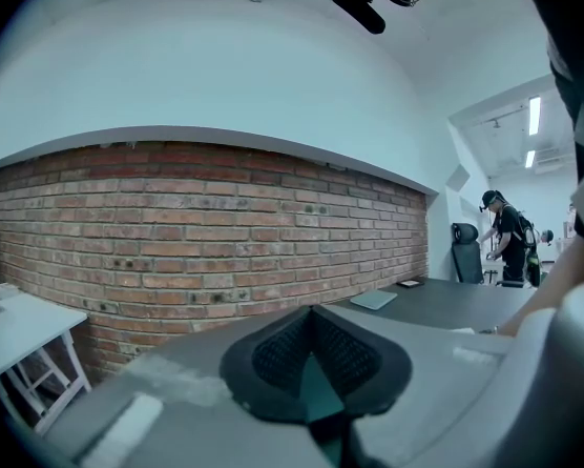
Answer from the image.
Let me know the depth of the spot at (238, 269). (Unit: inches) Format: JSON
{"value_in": 23}
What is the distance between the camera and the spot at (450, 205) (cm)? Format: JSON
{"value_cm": 89}
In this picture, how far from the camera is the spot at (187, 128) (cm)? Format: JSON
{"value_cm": 41}
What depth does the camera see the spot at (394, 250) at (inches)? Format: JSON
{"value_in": 34}
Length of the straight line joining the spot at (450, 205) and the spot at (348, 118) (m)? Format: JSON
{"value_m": 1.07}
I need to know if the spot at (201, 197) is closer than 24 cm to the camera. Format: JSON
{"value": false}
